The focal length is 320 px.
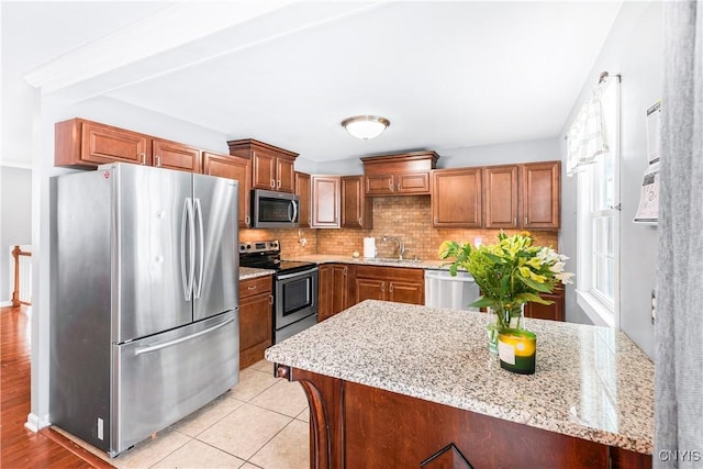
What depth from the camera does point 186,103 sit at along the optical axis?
2.74m

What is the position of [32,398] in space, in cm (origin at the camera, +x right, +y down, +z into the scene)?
(-222, 114, 221)

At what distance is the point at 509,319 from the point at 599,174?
1.94 meters

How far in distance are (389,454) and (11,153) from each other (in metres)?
6.49

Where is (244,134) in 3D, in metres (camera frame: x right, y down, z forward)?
(-1.22, -1.14, 3.63)

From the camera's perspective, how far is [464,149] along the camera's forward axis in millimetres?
4219

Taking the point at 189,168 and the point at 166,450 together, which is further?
the point at 189,168

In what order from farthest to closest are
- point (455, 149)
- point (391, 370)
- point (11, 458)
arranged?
1. point (455, 149)
2. point (11, 458)
3. point (391, 370)

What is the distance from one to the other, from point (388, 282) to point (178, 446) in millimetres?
2666

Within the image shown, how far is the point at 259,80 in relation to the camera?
2293 mm

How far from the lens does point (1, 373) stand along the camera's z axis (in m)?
2.96

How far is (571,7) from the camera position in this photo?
5.05 ft

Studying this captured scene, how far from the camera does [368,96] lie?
8.36ft

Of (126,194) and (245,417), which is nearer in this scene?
(126,194)

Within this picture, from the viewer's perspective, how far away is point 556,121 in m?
3.16

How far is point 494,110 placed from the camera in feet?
9.45

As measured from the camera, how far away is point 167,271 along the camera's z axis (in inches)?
83.8

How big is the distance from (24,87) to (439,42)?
3.04 m

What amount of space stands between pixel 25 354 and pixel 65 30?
3.50 m

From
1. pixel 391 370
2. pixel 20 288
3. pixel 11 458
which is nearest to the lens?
pixel 391 370

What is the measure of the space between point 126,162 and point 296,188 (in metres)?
2.13

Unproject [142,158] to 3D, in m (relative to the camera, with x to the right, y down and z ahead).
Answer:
(-1.68, -0.61, 2.56)
